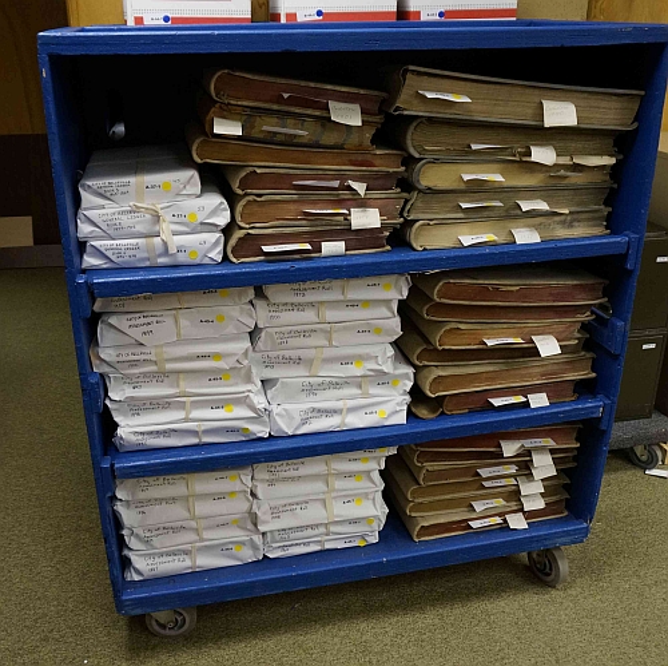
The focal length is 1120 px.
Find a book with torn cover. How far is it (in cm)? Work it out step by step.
Pixel: (509, 100)
Edge pixels: (389, 87), (635, 111)
Span in pixels = sqrt((635 - 389)^2 + (111 - 87)^2) = 247 px
Physical span ≈ 53.9 cm
Depth = focal length * physical span / span in pixels = 1120 * 53.9 / 247 = 244.4 cm
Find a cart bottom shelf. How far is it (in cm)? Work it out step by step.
Pixel: (345, 563)
Edge pixels: (116, 599), (585, 527)
Span in pixels = sqrt((585 - 116)^2 + (599 - 527)^2) = 474 px
Physical span ≈ 115.9 cm
Depth = focal length * physical span / span in pixels = 1120 * 115.9 / 474 = 273.9 cm
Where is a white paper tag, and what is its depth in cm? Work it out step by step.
Pixel: (444, 95)
Edge pixels: (418, 91), (469, 99)
Span in pixels = sqrt((469 - 418)^2 + (99 - 91)^2) = 52 px
Physical span ≈ 11.0 cm
Depth = focal length * physical span / span in pixels = 1120 * 11.0 / 52 = 236.9 cm
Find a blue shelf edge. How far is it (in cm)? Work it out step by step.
Pixel: (337, 266)
Edge pixels: (88, 286), (625, 246)
Span in pixels = sqrt((625 - 88)^2 + (286 - 246)^2) = 538 px
Physical span ≈ 116.5 cm
Depth = focal length * physical span / span in pixels = 1120 * 116.5 / 538 = 242.5 cm
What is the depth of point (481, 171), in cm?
251.5
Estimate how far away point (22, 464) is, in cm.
350.1
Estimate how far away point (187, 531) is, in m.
2.665
